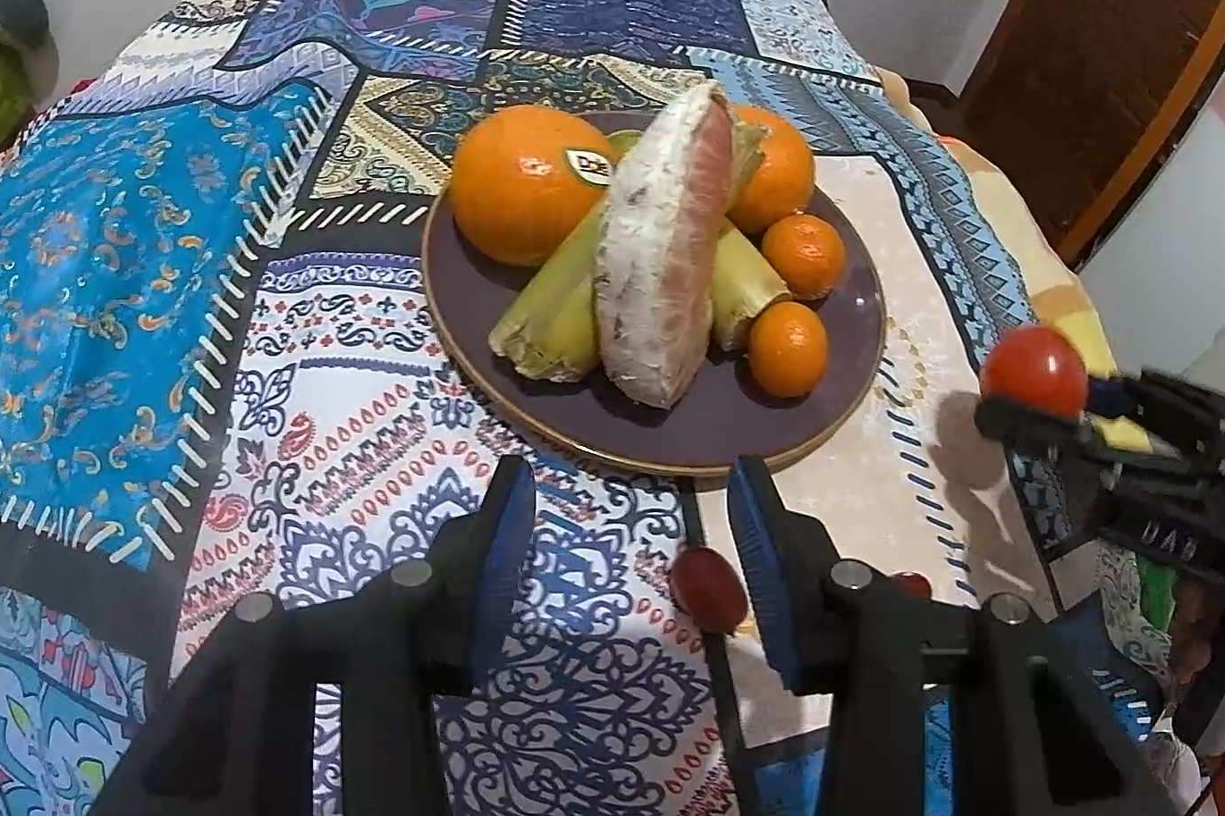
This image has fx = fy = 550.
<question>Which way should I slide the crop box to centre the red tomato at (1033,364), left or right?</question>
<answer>Right</answer>
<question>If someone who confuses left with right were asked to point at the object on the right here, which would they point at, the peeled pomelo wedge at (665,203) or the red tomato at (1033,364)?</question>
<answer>The peeled pomelo wedge</answer>
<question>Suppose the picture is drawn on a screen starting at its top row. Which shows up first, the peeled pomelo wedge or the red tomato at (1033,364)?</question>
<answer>The peeled pomelo wedge</answer>
